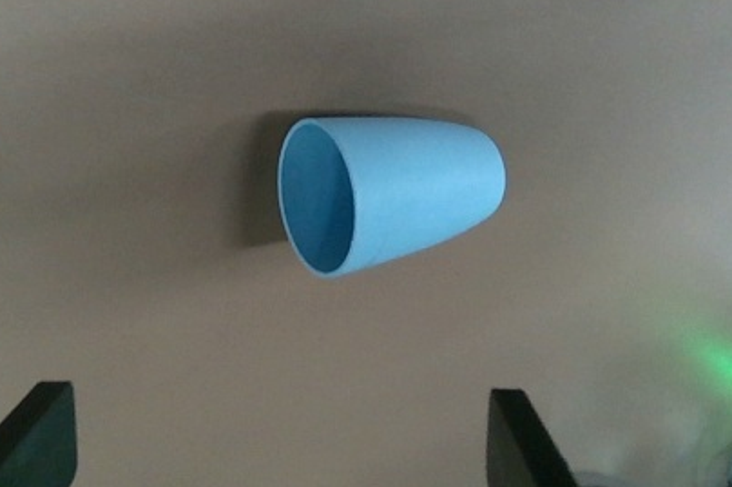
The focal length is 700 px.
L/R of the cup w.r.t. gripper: right
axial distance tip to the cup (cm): 16
